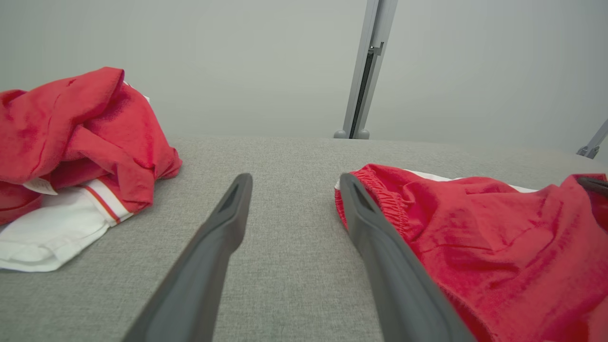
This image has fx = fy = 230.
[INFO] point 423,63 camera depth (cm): 65.9
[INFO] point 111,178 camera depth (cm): 21.9
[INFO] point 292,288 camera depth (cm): 17.4
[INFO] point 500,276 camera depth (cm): 16.4
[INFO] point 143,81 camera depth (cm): 59.6
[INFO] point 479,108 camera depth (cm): 74.8
